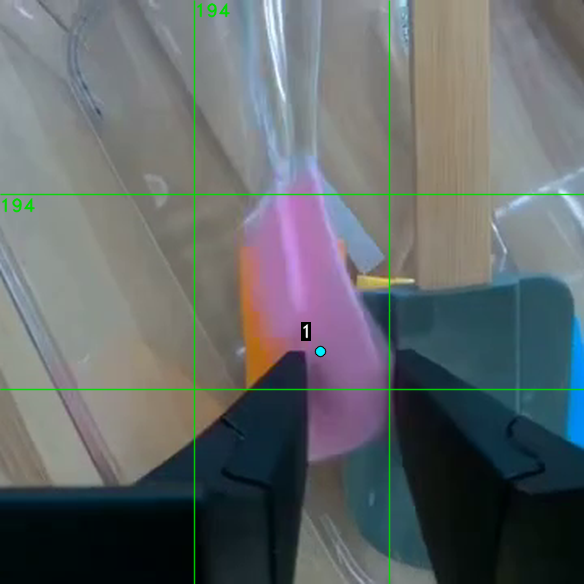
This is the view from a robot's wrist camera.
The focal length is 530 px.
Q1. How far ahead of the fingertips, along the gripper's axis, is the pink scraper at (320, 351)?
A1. 0.5 cm more.

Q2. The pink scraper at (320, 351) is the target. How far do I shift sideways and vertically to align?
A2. Move the gripper 0.8 cm left and 0.4 cm up.

